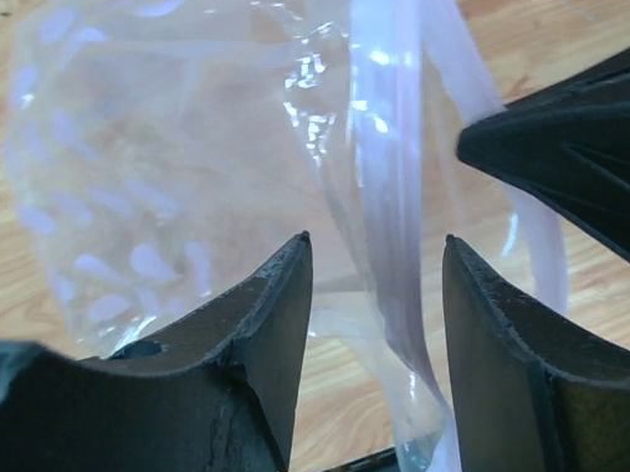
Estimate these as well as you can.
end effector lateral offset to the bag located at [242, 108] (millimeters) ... 95 to the left
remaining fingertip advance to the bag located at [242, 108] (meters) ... 0.192
